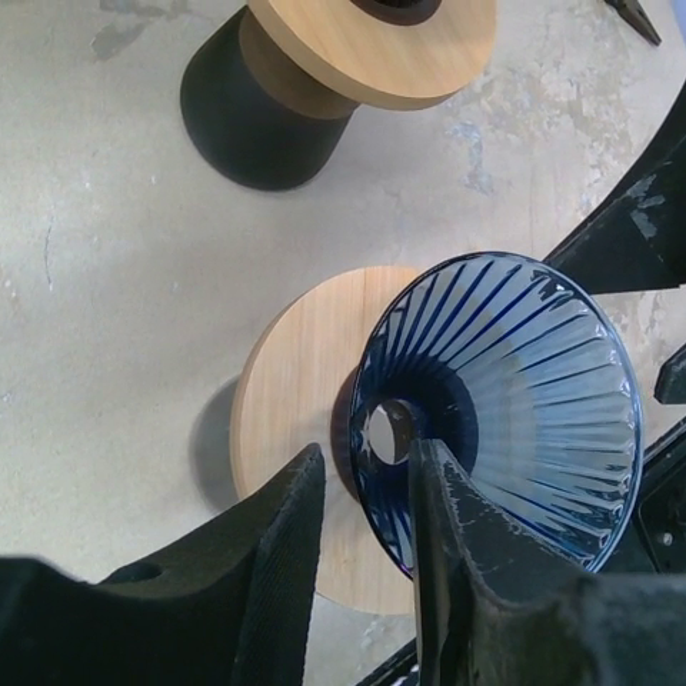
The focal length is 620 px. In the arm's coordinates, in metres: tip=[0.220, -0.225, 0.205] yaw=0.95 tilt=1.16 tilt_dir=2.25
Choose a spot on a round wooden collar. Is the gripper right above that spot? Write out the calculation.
Round wooden collar: at (398, 67)
Spot straight below the gripper: (190, 474)
Offset right in the picture ≈ 0.031 m
Offset up in the picture ≈ 0.149 m
Picture right, in the arm's axes = (cos(yaw), sin(yaw)) = (cos(0.95), sin(0.95)) = (0.582, 0.813)
Picture up, in the arm's axes = (-sin(yaw), cos(yaw)) = (-0.813, 0.582)
Move = offset right · picture right + offset up · picture up = 0.031 · (0.582, 0.813) + 0.149 · (-0.813, 0.582) = (-0.103, 0.112) m
New position = tip + move = (0.220, -0.225) + (-0.103, 0.112) = (0.117, -0.113) m
Distance to move = √((-0.103)² + 0.112²) = 0.152 m
Lined up (within 0.02 m)? 0.152 ≥ 0.02, so no
